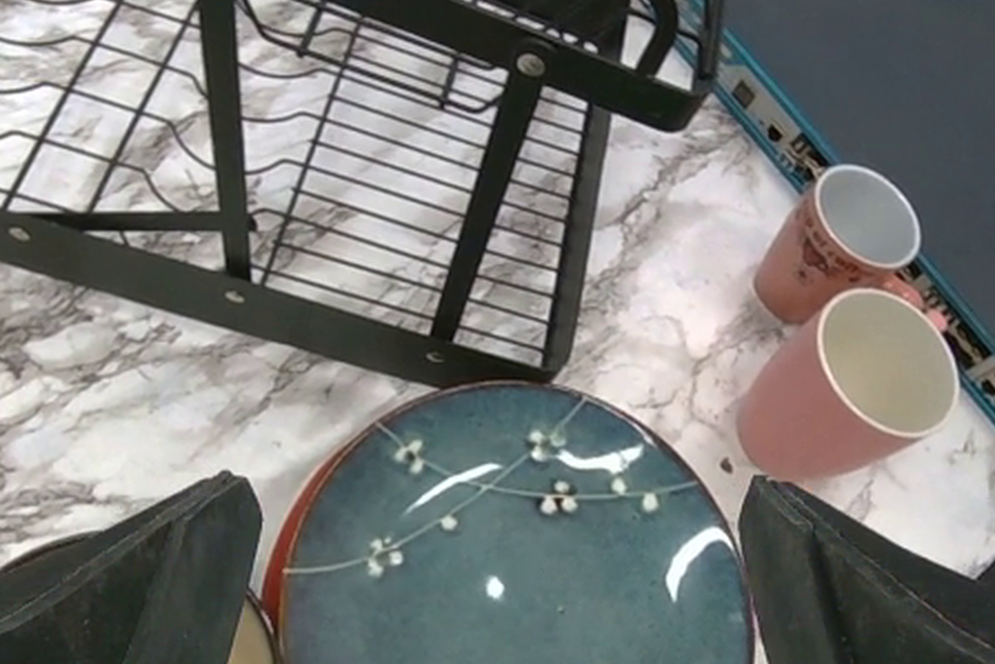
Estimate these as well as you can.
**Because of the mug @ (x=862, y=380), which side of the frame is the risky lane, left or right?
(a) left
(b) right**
b

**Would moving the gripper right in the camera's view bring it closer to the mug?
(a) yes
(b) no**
a

